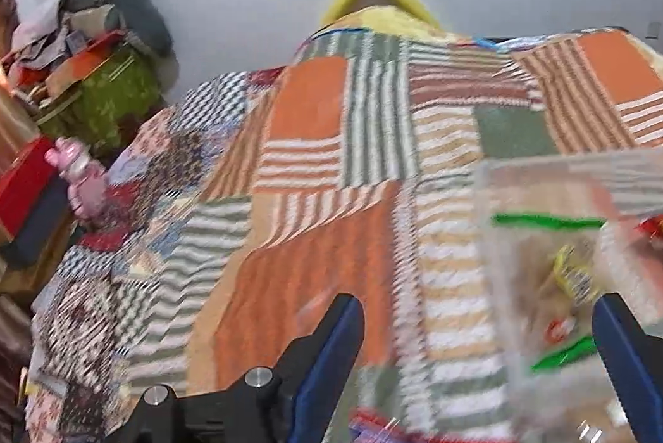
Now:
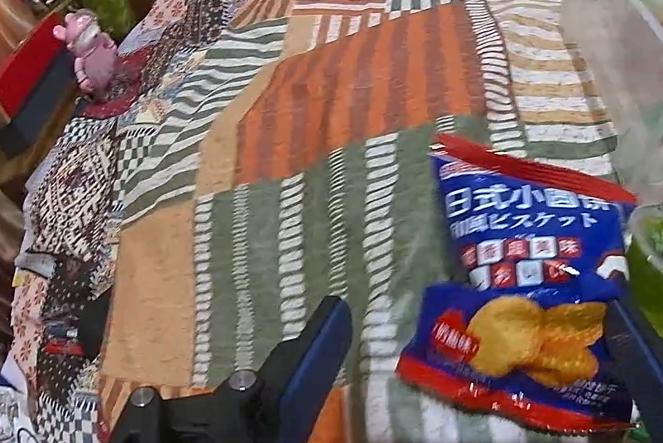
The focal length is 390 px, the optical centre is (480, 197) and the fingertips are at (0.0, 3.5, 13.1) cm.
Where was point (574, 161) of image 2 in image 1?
[472, 396]
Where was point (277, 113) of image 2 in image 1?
[243, 330]
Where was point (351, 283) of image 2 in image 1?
out of view
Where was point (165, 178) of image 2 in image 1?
[162, 368]
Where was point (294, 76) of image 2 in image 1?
[256, 279]
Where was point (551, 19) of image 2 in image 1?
[469, 229]
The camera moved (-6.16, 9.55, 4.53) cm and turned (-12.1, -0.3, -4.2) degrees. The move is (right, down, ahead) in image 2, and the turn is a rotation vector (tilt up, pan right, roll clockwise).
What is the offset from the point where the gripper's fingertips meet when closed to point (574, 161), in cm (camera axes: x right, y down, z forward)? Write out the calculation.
Same point in image 1: (472, 396)
Lens distortion: too large to triangulate
Estimated depth ≈ 20.2 cm
Right of the camera = (x − centre x) × depth / focal length = (574 − 480) × 20.2 / 390 = 4.9 cm
Down from the camera = (y − centre y) × depth / focal length = (161 − 197) × 20.2 / 390 = -1.9 cm
From the fingertips = (right, down, depth) − fingertips = (4.9, -1.9, 20.2) − (0.0, 3.5, 13.1) = (4.9, -5.4, 7.1) cm
Between the fingers? no
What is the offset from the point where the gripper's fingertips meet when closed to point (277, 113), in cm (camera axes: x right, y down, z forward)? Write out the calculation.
Same point in image 1: (243, 330)
Lens distortion: too large to triangulate
Estimated depth ≈ 23.4 cm
Right of the camera ≈ -13.8 cm
Down from the camera ≈ -5.7 cm
From the fingertips = (right, down, depth) − fingertips = (-13.8, -5.7, 23.4) − (0.0, 3.5, 13.1) = (-13.8, -9.2, 10.3) cm
Between the fingers? no
